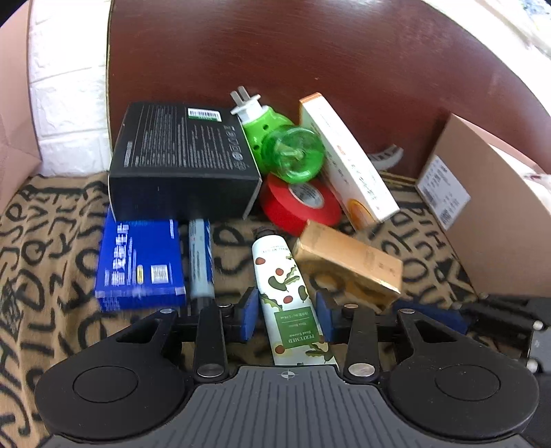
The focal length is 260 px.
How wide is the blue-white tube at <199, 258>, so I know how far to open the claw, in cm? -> 1.5 cm
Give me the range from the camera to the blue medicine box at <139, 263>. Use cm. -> 13.7 cm
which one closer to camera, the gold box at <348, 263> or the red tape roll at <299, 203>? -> The gold box
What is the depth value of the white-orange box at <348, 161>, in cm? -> 17.9 cm
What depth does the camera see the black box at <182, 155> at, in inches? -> 6.0 in
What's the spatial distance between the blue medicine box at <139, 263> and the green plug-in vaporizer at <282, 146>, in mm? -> 131 mm
